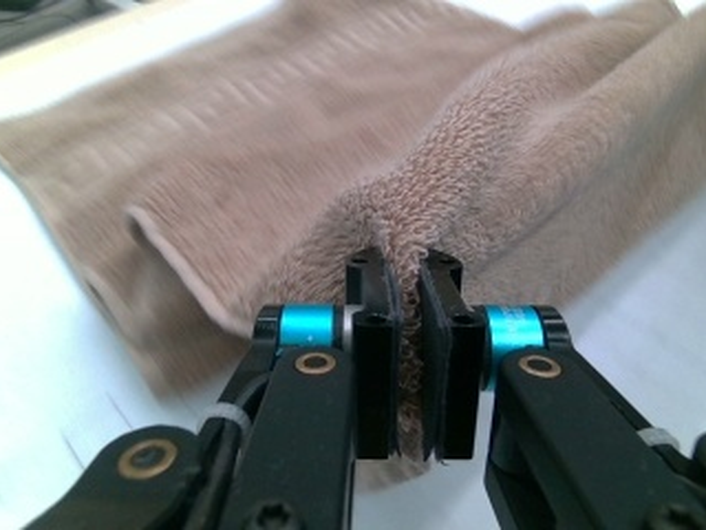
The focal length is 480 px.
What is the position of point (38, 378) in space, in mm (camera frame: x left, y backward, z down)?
(126, -191, 46)

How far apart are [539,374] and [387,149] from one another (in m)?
0.23

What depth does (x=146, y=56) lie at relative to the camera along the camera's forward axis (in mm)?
345

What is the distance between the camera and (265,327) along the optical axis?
86 millimetres

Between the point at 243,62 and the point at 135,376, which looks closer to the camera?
the point at 135,376

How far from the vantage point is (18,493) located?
165 millimetres

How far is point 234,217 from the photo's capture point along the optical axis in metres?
0.24

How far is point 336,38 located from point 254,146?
13.5 cm

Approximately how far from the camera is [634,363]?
19.6 cm

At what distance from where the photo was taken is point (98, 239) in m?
0.23

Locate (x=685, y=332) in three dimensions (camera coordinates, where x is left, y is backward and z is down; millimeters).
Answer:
(-143, -205, 29)

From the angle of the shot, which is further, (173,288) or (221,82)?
(221,82)

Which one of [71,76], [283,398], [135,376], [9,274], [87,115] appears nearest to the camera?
[283,398]

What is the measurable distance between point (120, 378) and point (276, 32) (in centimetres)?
27.5

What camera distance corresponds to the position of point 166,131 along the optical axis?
288 millimetres

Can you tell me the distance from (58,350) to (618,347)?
235 millimetres

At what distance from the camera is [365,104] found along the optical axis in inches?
12.04
